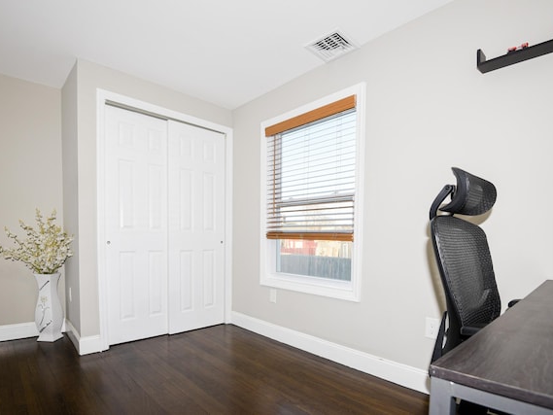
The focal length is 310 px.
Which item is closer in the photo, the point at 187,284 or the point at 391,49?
the point at 391,49

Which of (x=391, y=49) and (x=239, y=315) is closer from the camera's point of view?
(x=391, y=49)

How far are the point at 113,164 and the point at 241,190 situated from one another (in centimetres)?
133

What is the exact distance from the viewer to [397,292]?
2157 mm

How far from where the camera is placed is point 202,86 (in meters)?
3.11

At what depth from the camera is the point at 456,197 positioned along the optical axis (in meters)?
1.09

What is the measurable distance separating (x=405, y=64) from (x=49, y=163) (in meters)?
3.38

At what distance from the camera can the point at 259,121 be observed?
10.9ft

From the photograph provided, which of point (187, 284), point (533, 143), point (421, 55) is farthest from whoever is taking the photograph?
point (187, 284)

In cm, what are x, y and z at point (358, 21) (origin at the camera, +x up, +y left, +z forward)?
(128, -56, 215)

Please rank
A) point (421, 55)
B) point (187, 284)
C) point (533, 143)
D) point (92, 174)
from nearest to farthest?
1. point (533, 143)
2. point (421, 55)
3. point (92, 174)
4. point (187, 284)

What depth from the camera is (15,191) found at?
9.53ft

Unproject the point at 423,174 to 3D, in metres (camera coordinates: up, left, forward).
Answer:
(0.22, -0.97, 2.08)

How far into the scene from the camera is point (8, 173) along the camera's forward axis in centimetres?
288

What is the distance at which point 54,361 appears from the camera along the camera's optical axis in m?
2.39

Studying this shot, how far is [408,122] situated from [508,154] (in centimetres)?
62

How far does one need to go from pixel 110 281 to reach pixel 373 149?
8.17 feet

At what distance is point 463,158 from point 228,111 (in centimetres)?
258

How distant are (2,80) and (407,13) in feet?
11.6

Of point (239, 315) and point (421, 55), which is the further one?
point (239, 315)

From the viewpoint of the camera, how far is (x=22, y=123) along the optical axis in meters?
2.96

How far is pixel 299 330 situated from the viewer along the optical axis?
2797 mm

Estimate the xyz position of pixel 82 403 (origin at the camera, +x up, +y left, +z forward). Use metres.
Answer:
(-1.17, 1.16, 1.81)
